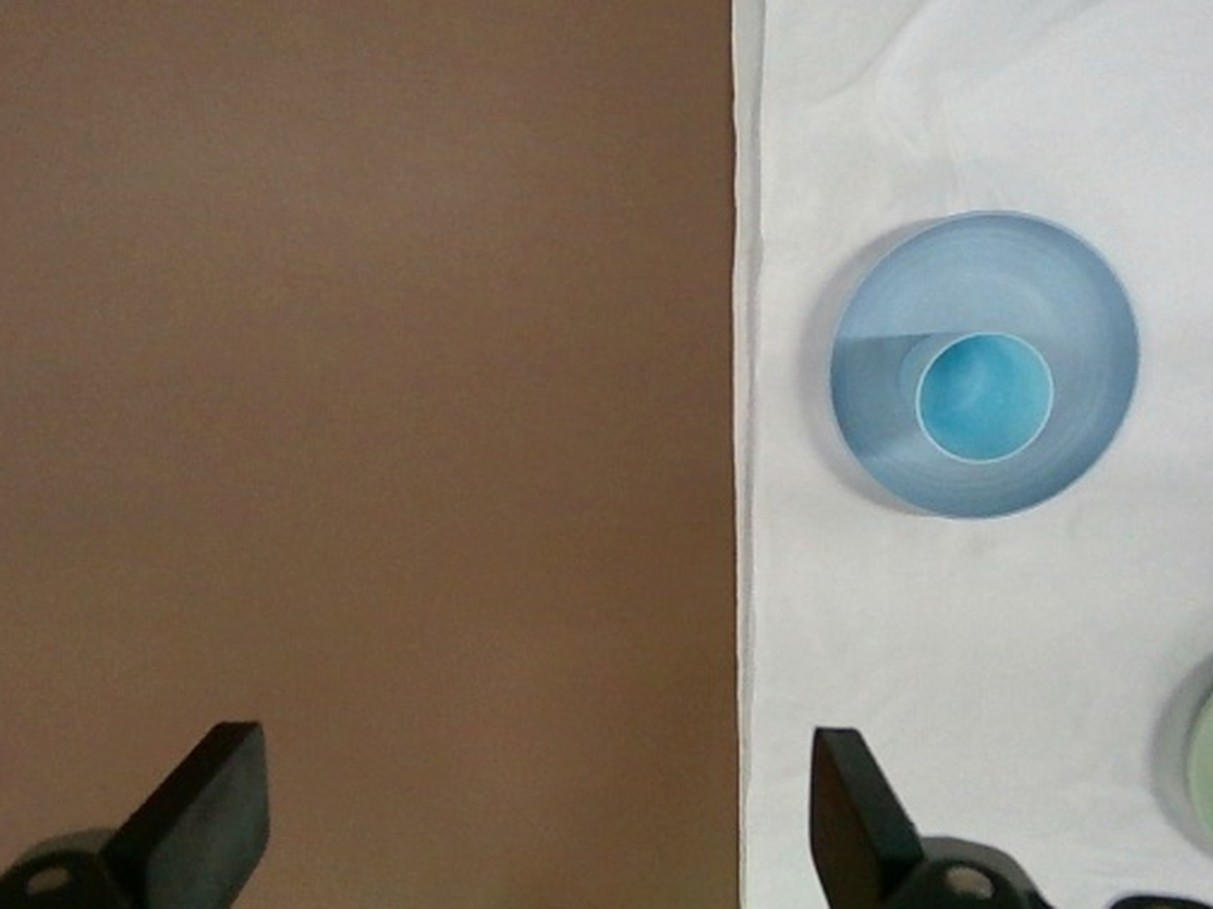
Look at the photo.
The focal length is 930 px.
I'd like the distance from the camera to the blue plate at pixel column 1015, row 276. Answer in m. 0.591 m.
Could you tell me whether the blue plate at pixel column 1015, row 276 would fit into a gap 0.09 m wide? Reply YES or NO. NO.
